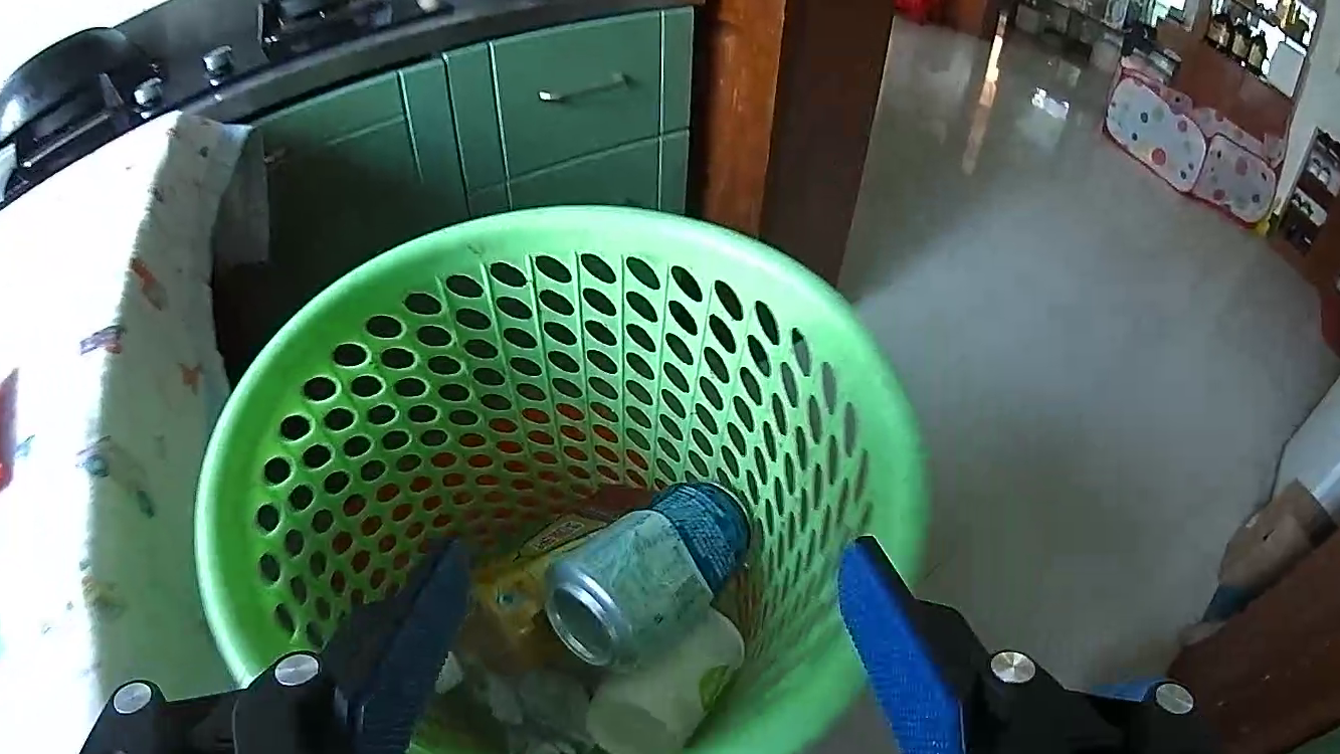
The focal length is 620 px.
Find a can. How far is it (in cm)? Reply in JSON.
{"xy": [641, 580], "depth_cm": 28.9}
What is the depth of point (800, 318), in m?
0.266
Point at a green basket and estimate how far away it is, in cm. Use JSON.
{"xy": [502, 367], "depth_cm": 34.0}
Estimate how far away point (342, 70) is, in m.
0.600
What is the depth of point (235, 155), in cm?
51.7
